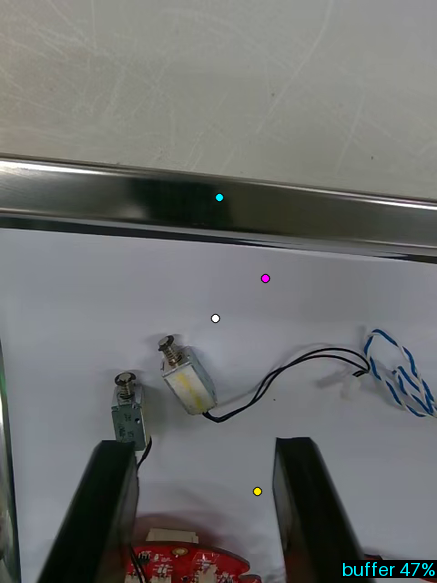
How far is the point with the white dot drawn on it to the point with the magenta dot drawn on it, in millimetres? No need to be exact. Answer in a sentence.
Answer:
Measured point to point, the point with the white dot drawn on it and the point with the magenta dot drawn on it are 22 mm apart.
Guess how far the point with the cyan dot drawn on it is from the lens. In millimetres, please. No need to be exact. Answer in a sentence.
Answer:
Along the camera's viewing axis, the point with the cyan dot drawn on it is 82 mm out.
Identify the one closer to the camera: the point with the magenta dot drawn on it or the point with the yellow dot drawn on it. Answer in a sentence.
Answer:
Between the point with the yellow dot drawn on it and the point with the magenta dot drawn on it, the nearer to the camera turns out to be the point with the magenta dot drawn on it.
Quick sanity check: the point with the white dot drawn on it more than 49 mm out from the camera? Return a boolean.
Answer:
true
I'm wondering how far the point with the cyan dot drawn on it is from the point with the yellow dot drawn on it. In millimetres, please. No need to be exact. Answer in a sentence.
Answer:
Measured point to point, the point with the yellow dot drawn on it and the point with the cyan dot drawn on it are 131 mm apart.
